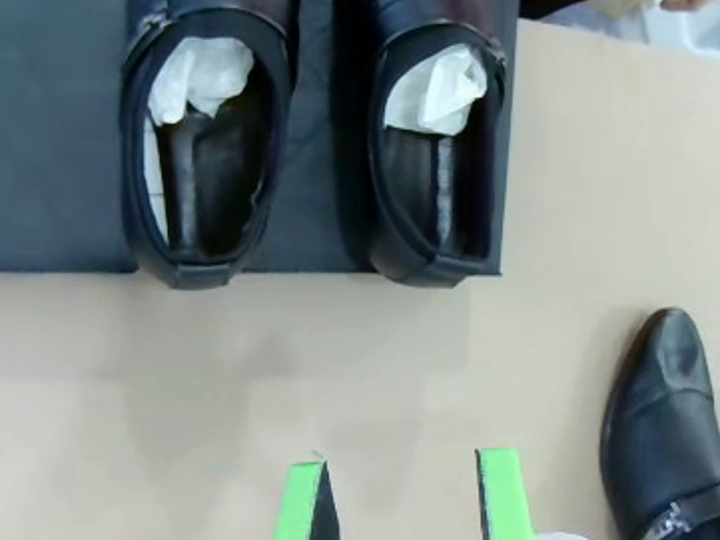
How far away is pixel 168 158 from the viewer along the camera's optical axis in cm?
35.7

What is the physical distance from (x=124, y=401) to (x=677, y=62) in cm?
52.5

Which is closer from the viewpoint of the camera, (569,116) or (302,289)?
(302,289)

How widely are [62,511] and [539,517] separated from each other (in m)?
0.338

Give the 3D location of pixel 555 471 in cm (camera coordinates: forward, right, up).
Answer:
(51.2, 14.5, -15.0)

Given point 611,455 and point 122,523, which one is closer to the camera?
point 122,523

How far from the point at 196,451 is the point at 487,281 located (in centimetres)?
23.4

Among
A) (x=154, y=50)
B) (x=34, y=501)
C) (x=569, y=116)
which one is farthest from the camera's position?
(x=569, y=116)

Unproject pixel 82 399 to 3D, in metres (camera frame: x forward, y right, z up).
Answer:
(0.437, -0.178, -0.081)

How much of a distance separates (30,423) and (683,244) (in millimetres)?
512

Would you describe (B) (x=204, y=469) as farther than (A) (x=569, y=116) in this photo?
No

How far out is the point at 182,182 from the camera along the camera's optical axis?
359 mm

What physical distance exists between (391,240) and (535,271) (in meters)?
0.206

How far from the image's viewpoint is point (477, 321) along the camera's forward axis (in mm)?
509

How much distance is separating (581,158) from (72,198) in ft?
1.221

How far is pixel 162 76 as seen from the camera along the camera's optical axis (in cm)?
31.6

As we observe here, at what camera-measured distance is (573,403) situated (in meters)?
0.521

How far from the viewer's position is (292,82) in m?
0.324

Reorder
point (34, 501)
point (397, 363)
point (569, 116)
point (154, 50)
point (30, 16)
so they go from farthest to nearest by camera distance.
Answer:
1. point (569, 116)
2. point (397, 363)
3. point (34, 501)
4. point (30, 16)
5. point (154, 50)

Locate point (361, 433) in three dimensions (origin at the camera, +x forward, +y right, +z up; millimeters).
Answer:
(480, 1, -110)

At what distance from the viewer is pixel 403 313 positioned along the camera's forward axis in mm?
496

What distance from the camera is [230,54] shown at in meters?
0.336

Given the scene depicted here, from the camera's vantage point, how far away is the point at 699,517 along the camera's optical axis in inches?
17.60
